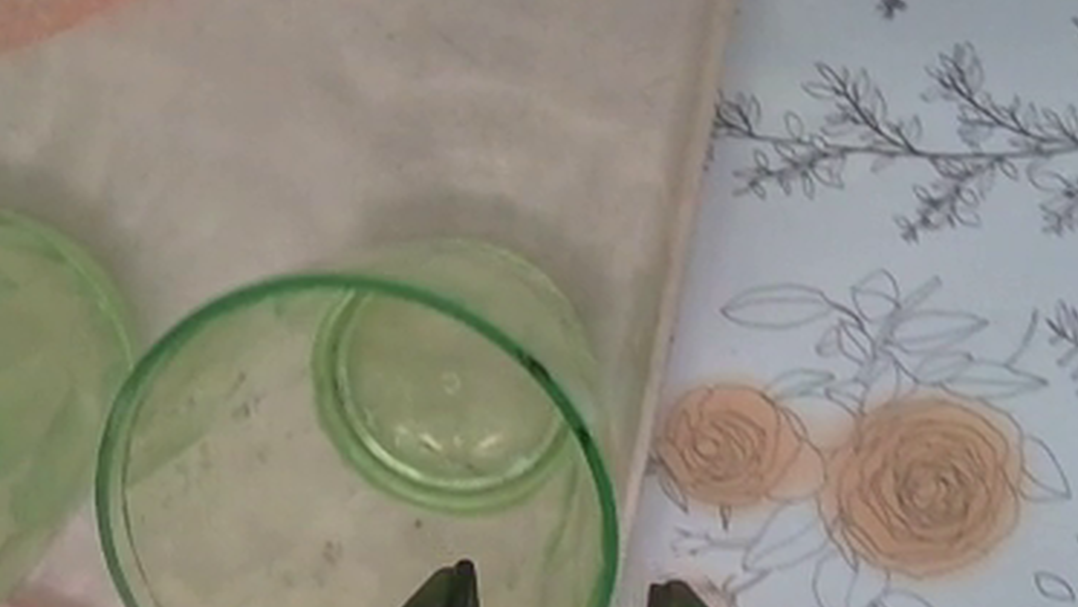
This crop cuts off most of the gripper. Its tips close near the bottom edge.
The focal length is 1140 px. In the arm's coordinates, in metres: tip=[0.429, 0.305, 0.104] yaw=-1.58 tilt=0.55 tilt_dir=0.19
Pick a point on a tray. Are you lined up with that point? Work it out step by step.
Tray: pixel (437, 13)
Spot straight below the gripper: (617, 420)
Gap right in the picture: about -0.034 m
Gap up in the picture: about 0.076 m
Picture right, in the arm's axes = (cos(yaw), sin(yaw)) = (cos(-1.58), sin(-1.58)) = (-0.009, -1.000)
Picture up, in the arm's axes = (-sin(yaw), cos(yaw)) = (1.000, -0.009)
Move = gap right * picture right + gap up * picture up = -0.034 * (-0.009, -1.000) + 0.076 * (1.000, -0.009) = (0.076, 0.033) m
New position = tip + move = (0.429, 0.305) + (0.076, 0.033) = (0.505, 0.338) m
Length of the move = sqrt(0.076^2 + 0.033^2) = 0.083 m
Lined up (within 0.02 m)? 0.083 >= 0.02, so no
